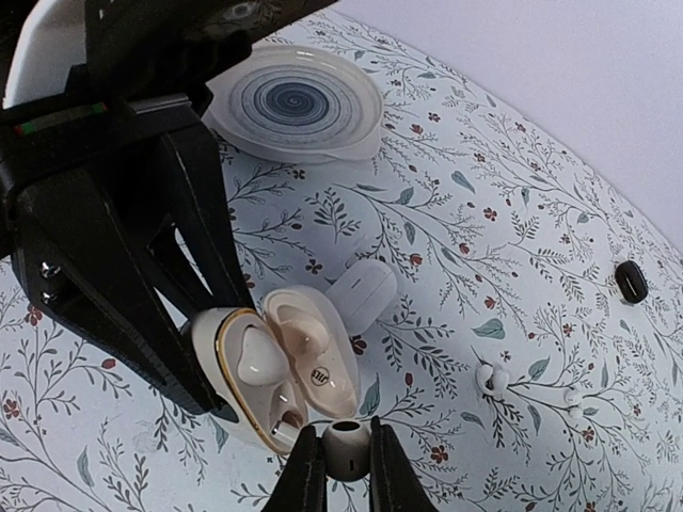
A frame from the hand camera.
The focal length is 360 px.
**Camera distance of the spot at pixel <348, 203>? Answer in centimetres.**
31.8 cm.

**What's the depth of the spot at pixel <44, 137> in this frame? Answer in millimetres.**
69 mm.

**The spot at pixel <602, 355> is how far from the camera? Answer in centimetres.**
30.0 cm.

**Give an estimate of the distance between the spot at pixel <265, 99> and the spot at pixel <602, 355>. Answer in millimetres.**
440 mm.

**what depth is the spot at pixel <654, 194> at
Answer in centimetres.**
41.1 cm.

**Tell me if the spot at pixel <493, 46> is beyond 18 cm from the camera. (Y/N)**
Y.

